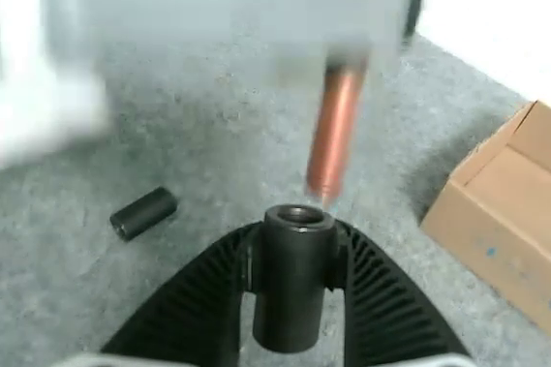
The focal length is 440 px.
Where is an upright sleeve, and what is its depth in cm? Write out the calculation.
Pixel: (292, 286)
Edges: (292, 204), (292, 352)
Apparent size = 352 - 204 = 148 px
Real size: about 4.1 cm
Depth = focal length * real size / apparent size = 440 * 4.1 / 148 = 12.2 cm
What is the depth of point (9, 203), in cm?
24.8
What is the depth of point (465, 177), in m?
0.319
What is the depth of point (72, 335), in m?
0.209
